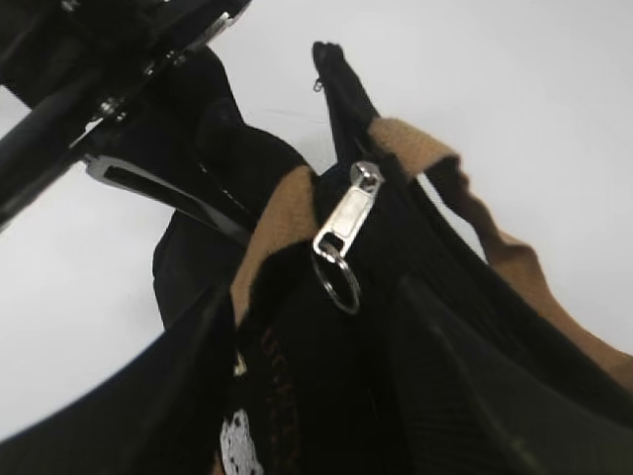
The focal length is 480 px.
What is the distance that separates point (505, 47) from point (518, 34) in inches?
0.88

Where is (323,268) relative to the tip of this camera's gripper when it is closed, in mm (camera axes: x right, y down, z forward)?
(3, -12, 9)

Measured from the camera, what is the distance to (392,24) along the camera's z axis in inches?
17.18

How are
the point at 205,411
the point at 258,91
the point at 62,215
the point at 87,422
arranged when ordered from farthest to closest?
the point at 258,91 → the point at 62,215 → the point at 205,411 → the point at 87,422

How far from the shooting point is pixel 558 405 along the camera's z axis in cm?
7.0

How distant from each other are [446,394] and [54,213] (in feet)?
1.092

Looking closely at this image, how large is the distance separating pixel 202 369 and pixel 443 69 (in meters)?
0.377

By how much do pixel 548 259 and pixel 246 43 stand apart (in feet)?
0.973

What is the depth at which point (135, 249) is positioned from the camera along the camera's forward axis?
0.328 m

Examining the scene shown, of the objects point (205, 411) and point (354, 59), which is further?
point (354, 59)

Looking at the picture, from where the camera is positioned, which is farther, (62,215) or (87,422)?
(62,215)

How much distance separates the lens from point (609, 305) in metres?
0.313

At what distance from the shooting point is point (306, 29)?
1.417ft

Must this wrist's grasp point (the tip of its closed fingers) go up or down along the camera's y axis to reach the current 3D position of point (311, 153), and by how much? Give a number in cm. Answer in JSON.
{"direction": "up", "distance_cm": 7.5}

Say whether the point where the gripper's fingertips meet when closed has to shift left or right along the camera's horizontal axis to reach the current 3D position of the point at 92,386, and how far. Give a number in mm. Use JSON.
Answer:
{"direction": "left", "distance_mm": 131}

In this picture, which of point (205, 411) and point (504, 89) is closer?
point (205, 411)

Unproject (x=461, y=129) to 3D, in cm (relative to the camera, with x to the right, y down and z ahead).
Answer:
(11.1, -7.0, 38.0)

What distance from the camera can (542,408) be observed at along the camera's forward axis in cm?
7.0

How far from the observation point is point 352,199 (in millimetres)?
130

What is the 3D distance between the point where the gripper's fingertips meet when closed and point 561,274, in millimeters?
258

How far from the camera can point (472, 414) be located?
0.068 m

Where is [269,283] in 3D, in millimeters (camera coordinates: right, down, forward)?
(-14, 18, 135)

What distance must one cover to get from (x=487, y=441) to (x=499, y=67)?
1.328ft

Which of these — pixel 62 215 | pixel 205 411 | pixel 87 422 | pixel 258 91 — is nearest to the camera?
pixel 87 422

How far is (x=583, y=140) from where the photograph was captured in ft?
1.234

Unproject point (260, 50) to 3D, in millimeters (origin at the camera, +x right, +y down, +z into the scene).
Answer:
(-50, -145, 418)

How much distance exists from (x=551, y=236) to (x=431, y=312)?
0.273 m
